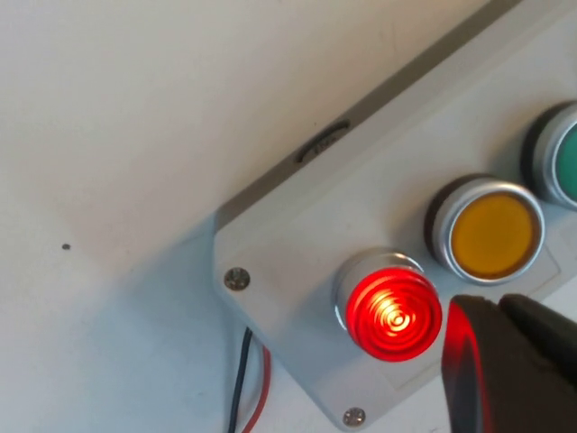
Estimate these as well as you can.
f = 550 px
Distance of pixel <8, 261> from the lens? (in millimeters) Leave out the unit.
209
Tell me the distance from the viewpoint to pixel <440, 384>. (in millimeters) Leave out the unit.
237
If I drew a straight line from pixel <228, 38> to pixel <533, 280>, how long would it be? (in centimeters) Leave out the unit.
13.0
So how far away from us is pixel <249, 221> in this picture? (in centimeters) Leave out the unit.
16.2
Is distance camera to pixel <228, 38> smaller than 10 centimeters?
No
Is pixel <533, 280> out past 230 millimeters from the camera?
No
